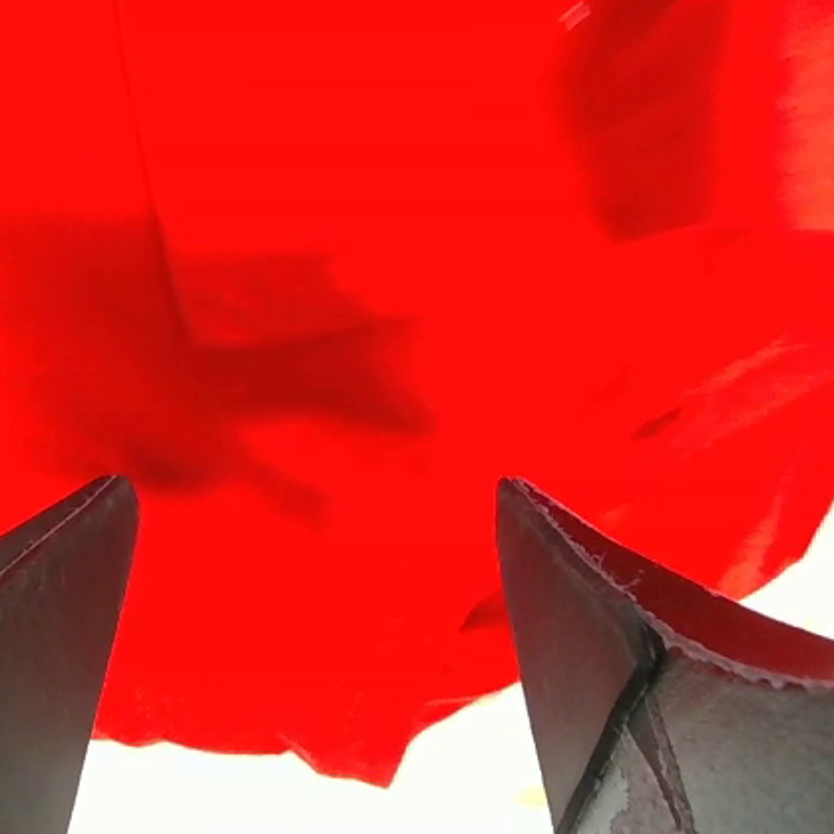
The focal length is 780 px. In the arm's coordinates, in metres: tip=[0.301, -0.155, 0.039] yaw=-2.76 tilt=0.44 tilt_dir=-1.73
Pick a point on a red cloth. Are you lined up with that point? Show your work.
Red cloth: pixel (317, 208)
Spot straight below the gripper: (293, 435)
Gap right in the picture ~ 0.005 m
Gap up in the picture ~ 0.050 m
Picture right, in the arm's axes = (cos(yaw), sin(yaw)) = (cos(-2.76), sin(-2.76)) = (-0.928, -0.372)
Picture up, in the arm's axes = (-sin(yaw), cos(yaw)) = (0.372, -0.928)
Move = gap right * picture right + gap up * picture up = 0.005 * (-0.928, -0.372) + 0.050 * (0.372, -0.928) = (0.014, -0.048) m
New position = tip + move = (0.301, -0.155) + (0.014, -0.048) = (0.315, -0.203) m
Distance to move = sqrt(0.014**2 + (-0.048)**2) = 0.050 m
Lined up (within 0.02 m)? 0.050 >= 0.02, so no
